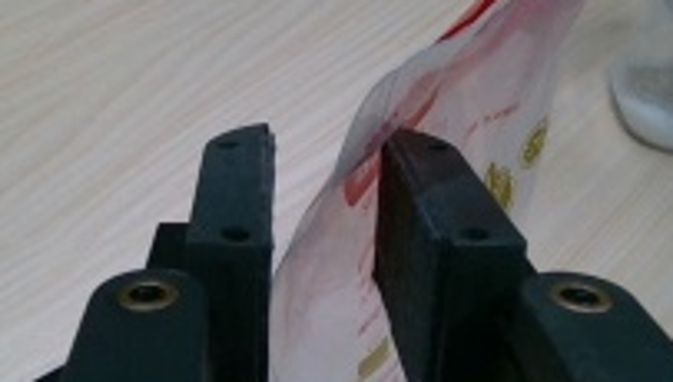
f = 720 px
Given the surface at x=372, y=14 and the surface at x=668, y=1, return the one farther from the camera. The surface at x=372, y=14
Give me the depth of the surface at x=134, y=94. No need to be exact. Roughly 36 cm
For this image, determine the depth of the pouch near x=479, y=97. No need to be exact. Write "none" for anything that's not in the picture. Roughly 14 cm
